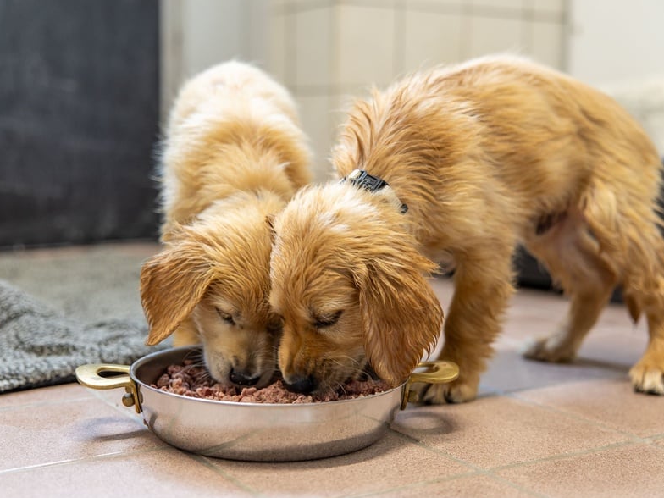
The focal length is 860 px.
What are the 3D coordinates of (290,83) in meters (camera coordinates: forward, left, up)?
(5.66, 0.27, 1.09)

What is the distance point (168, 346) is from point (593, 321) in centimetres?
157

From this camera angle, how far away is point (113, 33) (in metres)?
6.09

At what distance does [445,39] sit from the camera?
557 centimetres

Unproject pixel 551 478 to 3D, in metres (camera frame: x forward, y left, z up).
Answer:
(1.98, -0.50, -0.53)

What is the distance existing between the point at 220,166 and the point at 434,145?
672 mm

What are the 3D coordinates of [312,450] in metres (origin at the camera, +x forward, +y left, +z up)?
(2.02, 0.04, -0.47)

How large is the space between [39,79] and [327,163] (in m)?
3.43

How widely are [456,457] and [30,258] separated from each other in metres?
4.08

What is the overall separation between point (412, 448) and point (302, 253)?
576mm

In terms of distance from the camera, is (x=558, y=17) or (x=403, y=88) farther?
(x=558, y=17)

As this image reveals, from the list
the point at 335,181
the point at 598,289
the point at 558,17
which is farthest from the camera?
the point at 558,17

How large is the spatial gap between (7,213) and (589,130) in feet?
14.1

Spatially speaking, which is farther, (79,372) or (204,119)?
(204,119)

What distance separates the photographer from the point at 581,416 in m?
2.51

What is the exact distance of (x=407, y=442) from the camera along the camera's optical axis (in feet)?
7.32

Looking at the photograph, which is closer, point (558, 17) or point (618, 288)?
point (618, 288)

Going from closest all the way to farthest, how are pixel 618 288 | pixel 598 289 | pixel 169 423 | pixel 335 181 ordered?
pixel 169 423, pixel 335 181, pixel 598 289, pixel 618 288

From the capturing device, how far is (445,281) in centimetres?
511

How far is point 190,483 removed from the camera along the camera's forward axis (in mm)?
1884

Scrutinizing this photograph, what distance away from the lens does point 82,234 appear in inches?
243

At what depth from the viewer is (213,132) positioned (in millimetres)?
2781

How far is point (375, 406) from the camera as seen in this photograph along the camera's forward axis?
2.09 m
